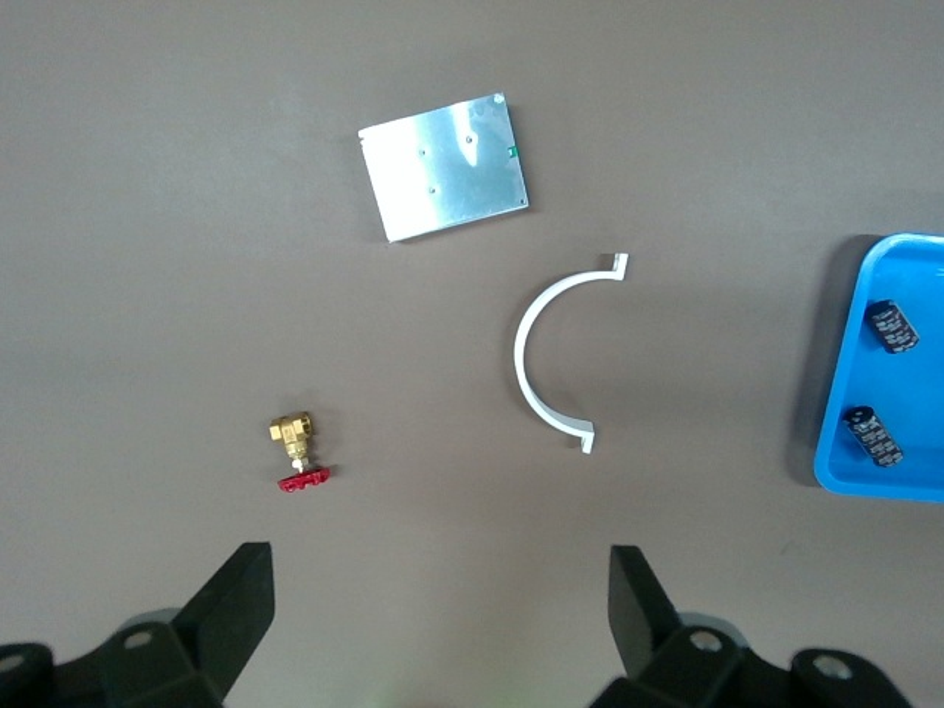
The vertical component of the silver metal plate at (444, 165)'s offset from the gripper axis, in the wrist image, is 0.202 m up.
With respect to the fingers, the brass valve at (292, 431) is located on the left.
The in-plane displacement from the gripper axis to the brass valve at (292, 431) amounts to 0.175 m left and 0.044 m down.
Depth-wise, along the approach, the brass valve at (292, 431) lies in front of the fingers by 0.405 m.
